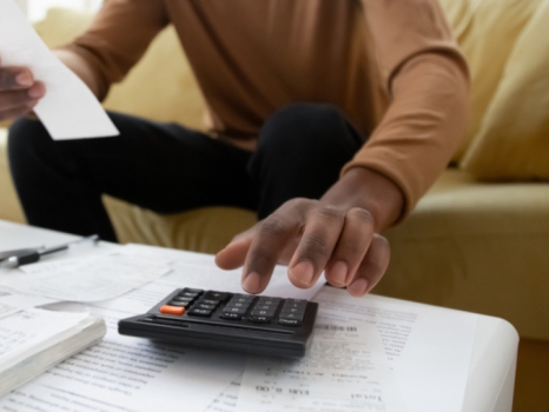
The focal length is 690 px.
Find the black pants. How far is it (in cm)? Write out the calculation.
Position in the image: (174, 167)
Opposite edges: (15, 181), (362, 143)
Size in pixels = sqrt((362 - 15)**2 + (181 - 143)**2) = 349 px
True size ~ 45.0 cm
Distance = focal length * true size / size in pixels = 690 * 45.0 / 349 = 89.0 cm
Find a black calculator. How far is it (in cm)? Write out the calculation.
Position in the image: (229, 323)
Opposite edges: (120, 320), (313, 325)
Size in pixels = sqrt((313 - 120)**2 + (325 - 320)**2) = 193 px
True size ~ 12.4 cm
Distance = focal length * true size / size in pixels = 690 * 12.4 / 193 = 44.3 cm
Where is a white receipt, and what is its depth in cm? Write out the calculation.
Position in the image: (87, 277)
Opposite edges: (1, 285), (170, 268)
Size in pixels = sqrt((170 - 1)**2 + (285 - 268)**2) = 170 px
True size ~ 14.3 cm
Distance = focal length * true size / size in pixels = 690 * 14.3 / 170 = 58.0 cm
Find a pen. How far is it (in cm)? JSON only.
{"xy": [43, 252], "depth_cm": 65.1}
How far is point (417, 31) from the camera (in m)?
0.716
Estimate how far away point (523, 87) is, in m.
0.849
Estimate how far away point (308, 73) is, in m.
0.932
